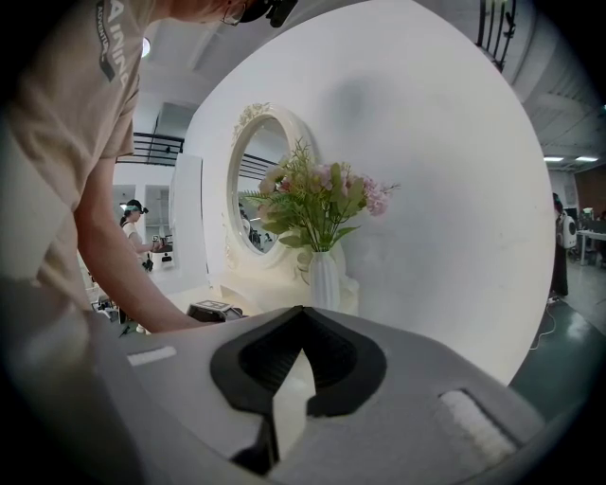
Taking depth into account, point 378,233 and point 417,188 are 5.1 inches apart.
distance from point 188,296 to point 221,278 is roughly 8.5 inches
The depth of point 334,165 is 7.8 inches.
Measured from the camera, point 378,233 is 12.0 inches away.
The estimated depth of point 264,268 from the camera is 20.0 inches.
From where the picture was taken, point 417,188 is about 9.6 inches away.
The camera is separated from point 413,269 by 10.3 inches.
Point 221,278 is at a depth of 23.6 inches.
